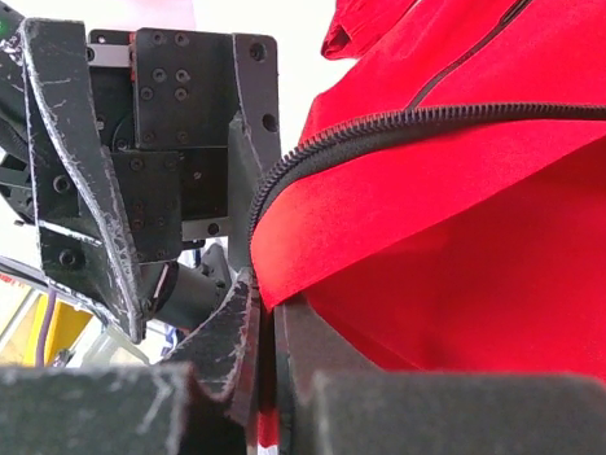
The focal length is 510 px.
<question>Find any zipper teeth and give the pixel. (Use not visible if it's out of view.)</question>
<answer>x=440, y=113</answer>
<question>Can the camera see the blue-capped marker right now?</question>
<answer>no</answer>
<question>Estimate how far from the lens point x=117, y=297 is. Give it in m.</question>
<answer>0.155</answer>
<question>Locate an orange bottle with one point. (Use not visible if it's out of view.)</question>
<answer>not visible</answer>
